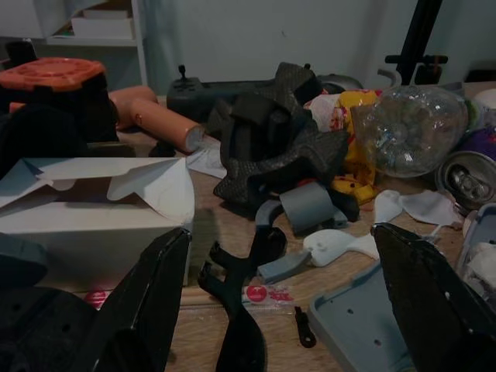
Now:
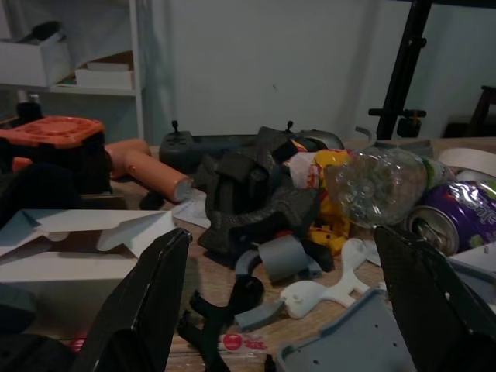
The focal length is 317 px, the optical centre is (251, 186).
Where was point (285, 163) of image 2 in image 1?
[306, 107]
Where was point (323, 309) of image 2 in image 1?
[350, 260]
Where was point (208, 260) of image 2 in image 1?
[225, 211]
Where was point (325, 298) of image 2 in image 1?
[353, 249]
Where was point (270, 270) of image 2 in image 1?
[293, 221]
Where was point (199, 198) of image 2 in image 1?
[213, 147]
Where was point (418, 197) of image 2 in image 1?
[457, 142]
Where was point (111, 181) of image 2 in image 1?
[118, 132]
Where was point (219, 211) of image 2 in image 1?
[236, 159]
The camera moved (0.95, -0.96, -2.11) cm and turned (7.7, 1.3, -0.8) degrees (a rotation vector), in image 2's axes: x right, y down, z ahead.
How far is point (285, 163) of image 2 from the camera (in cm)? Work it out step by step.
Match in image 1: (306, 107)
Lens distortion: small
Without the rotation = (306, 107) rotated by (-7.7, -1.3, 0.8) degrees = (298, 152)
Disparity in x = 298 - 285 = 13 px
Pixels from centre = 298 - 251 = 47 px
Depth = (focal length × move right - pixels from centre × move ahead) / disparity = (317 × 0.95 - 47 × (-2.11)) / 13 = (301.15 - (-99.17)) / 13 = 400.32 / 13 = 30.8 cm
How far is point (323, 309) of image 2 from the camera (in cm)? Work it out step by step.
Match in image 1: (350, 260)
Lens distortion: small
Without the rotation = (350, 260) rotated by (-7.7, -1.3, 0.8) degrees = (345, 307)
Disparity in x = 345 - 323 = 22 px
Pixels from centre = 345 - 251 = 94 px
Depth = (focal length × move right - pixels from centre × move ahead) / disparity = (317 × 0.95 - 94 × (-2.11)) / 22 = (301.15 - (-198.34)) / 22 = 499.49 / 22 = 22.7 cm
